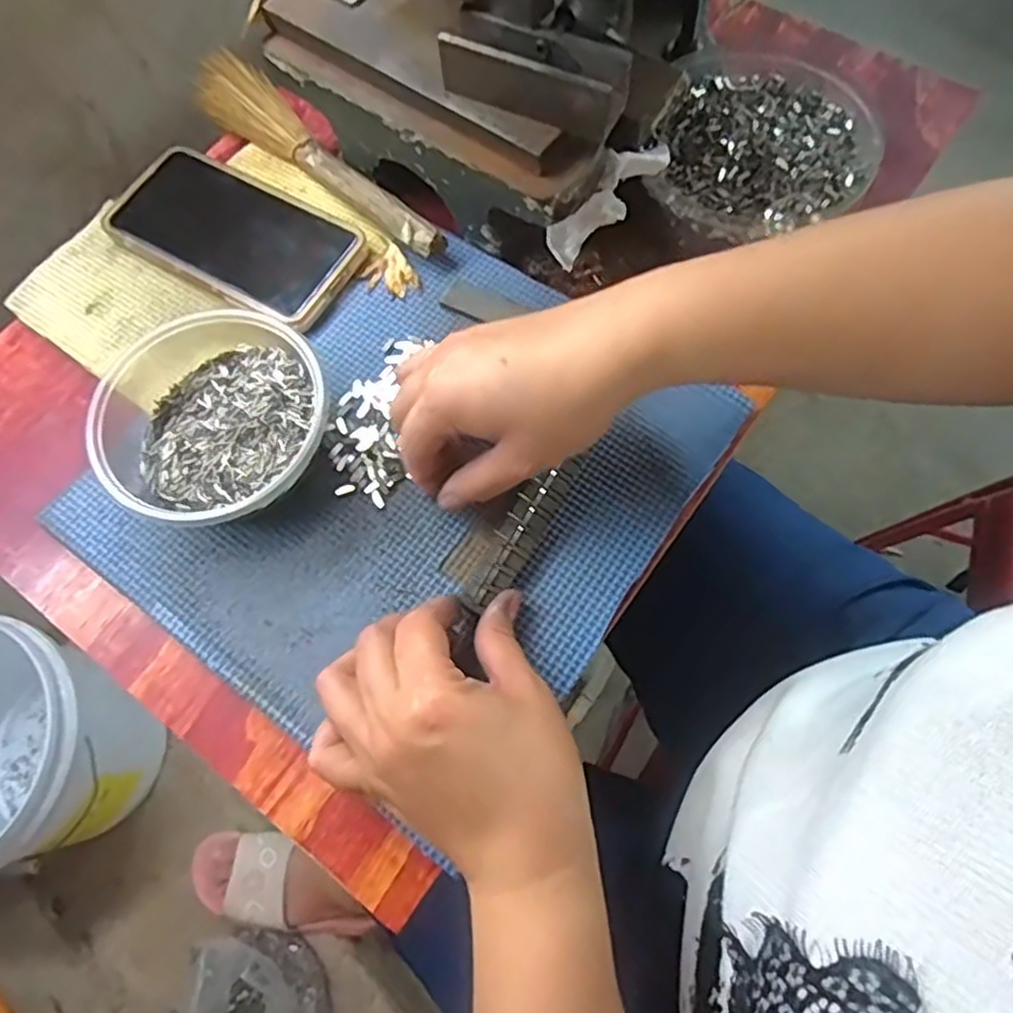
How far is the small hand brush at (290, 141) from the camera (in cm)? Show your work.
Opposite edges: (203, 60), (425, 257)
Actual size parallel to the image plane ≈ 18.5 cm
Apparent size = √((425 − 203)² + (257 − 60)²) = 297 px
Focal length ≈ 710 px
Distance = focal length × actual size / apparent size = 710 × 18.5 / 297 = 44.2 cm
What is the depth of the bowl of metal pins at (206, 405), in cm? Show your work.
Opposite edges: (86, 417), (328, 417)
Actual size parallel to the image plane ≈ 12.4 cm
Apparent size = 328 − 86 = 242 px
Distance = focal length × actual size / apparent size = 710 × 12.4 / 242 = 36.4 cm
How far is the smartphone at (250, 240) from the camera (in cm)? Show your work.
Opposite edges: (133, 184), (341, 290)
Actual size parallel to the image plane ≈ 14.0 cm
Apparent size = √((341 − 133)² + (290 − 184)²) = 233 px
Distance = focal length × actual size / apparent size = 710 × 14.0 / 233 = 42.7 cm
